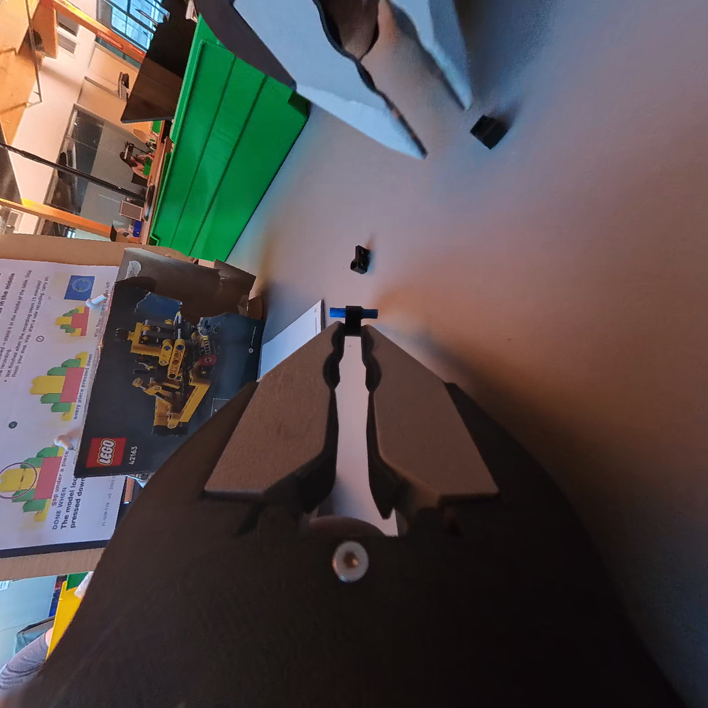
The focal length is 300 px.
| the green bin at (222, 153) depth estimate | 32.1 centimeters |
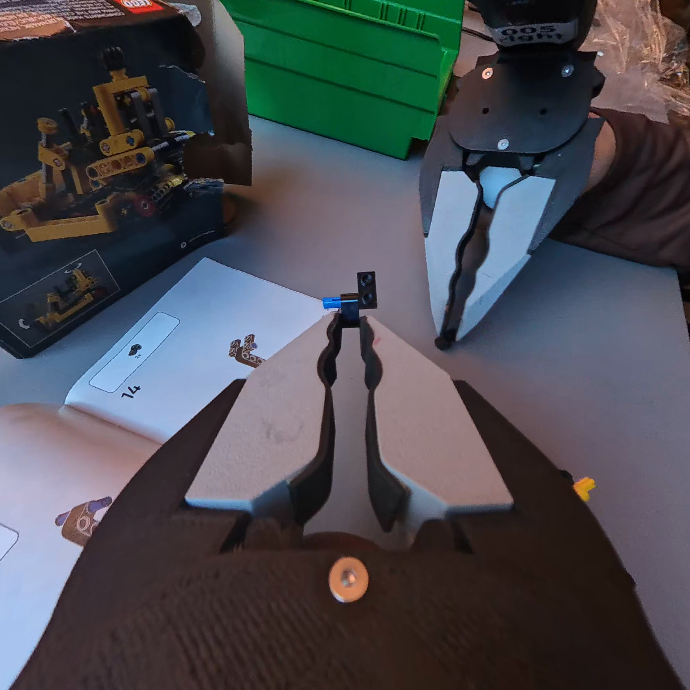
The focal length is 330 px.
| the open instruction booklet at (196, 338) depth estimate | 19.8 centimeters |
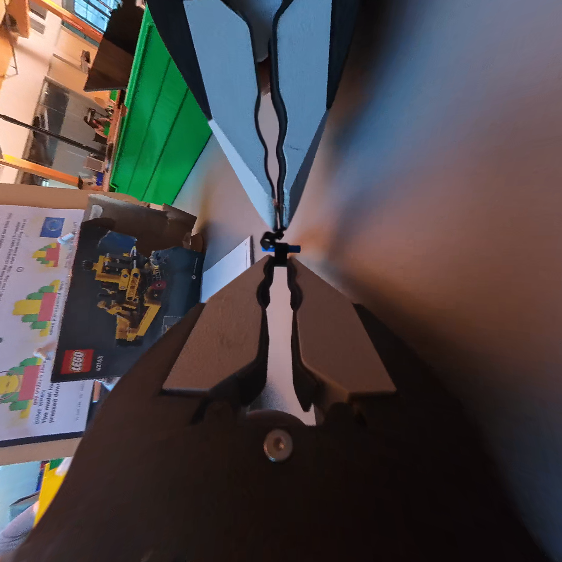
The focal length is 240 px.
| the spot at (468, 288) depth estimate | 9.1 centimeters |
